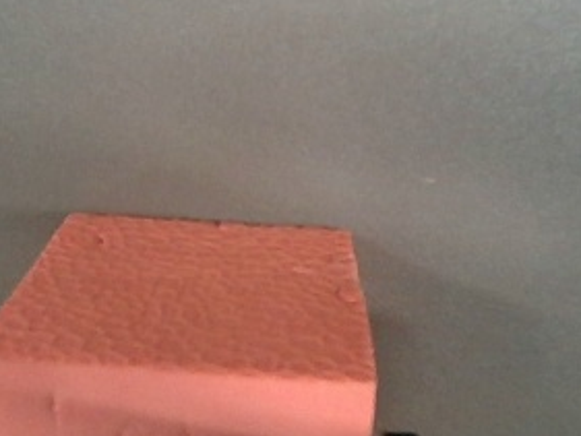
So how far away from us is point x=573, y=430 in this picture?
17.9 centimeters
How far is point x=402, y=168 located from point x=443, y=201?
1.1 centimeters
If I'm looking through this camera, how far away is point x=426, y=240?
16.4 centimeters
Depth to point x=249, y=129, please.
15.6 centimeters
